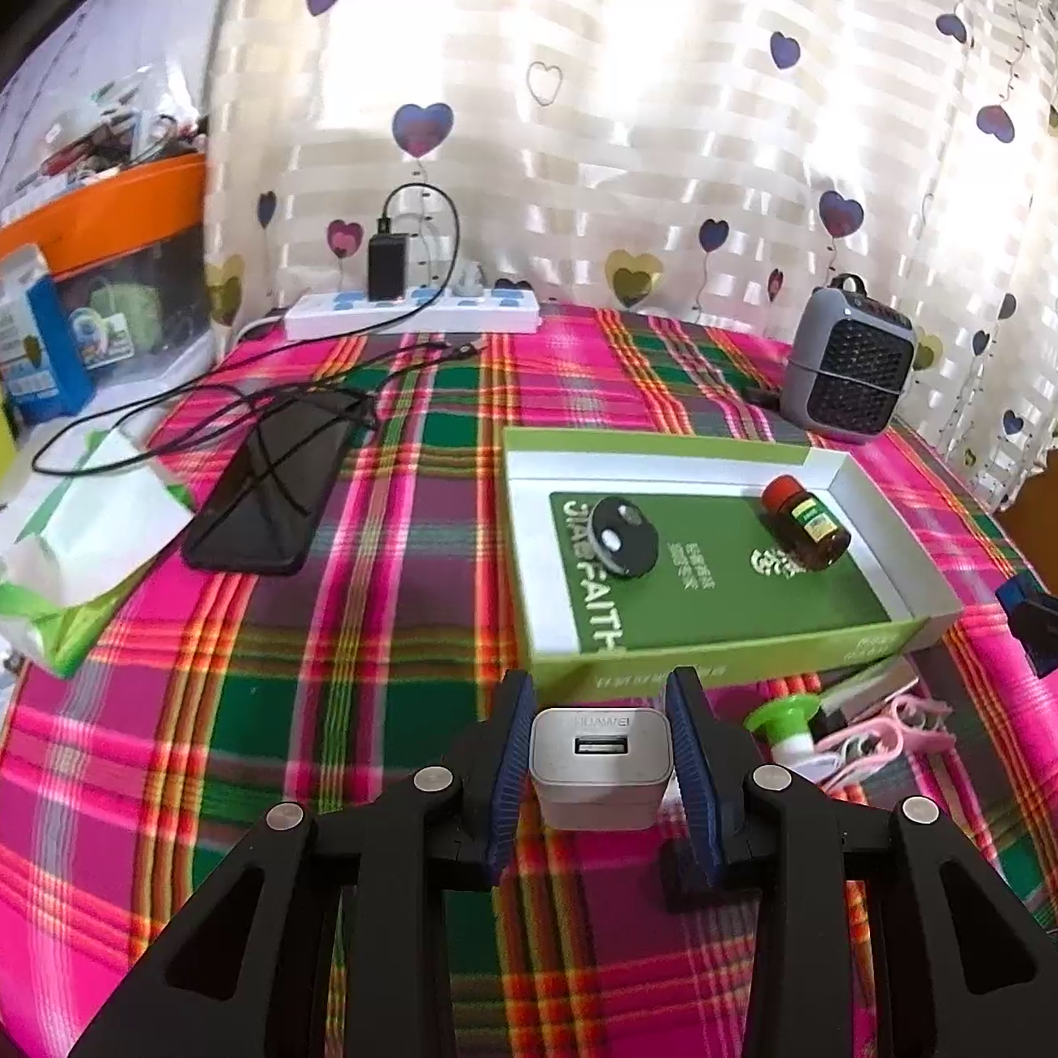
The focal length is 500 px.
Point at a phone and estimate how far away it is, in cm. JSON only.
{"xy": [272, 489], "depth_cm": 23.5}
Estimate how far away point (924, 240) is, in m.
0.49
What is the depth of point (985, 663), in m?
0.25
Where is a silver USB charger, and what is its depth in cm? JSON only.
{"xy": [601, 766], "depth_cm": 10.2}
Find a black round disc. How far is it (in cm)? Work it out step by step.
Pixel: (626, 538)
Opposite edges: (599, 502), (646, 573)
Size in the image = √((646 − 599)² + (573 − 502)²) = 85 px
Physical size ≈ 4.1 cm
Depth = focal length × physical size ÷ size in the image = 500 × 4.1 ÷ 85 = 24.1 cm
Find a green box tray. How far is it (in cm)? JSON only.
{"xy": [727, 652], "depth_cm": 18.5}
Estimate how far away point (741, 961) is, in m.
0.13
